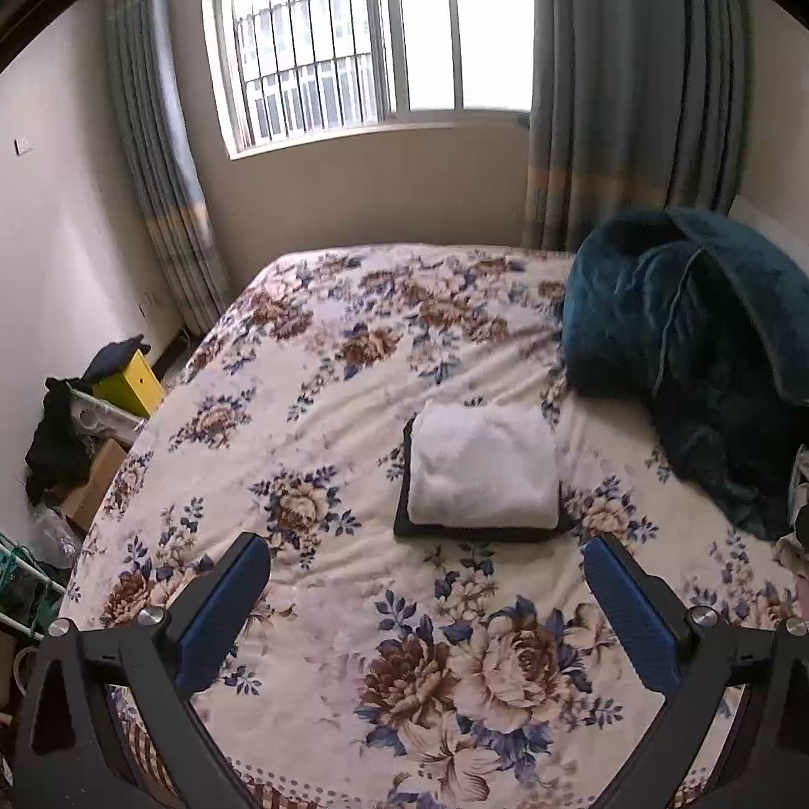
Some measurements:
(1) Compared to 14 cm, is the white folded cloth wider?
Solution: yep
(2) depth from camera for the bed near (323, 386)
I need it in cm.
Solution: Around 85.2 cm.
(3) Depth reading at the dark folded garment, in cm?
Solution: 61.1 cm from the camera.
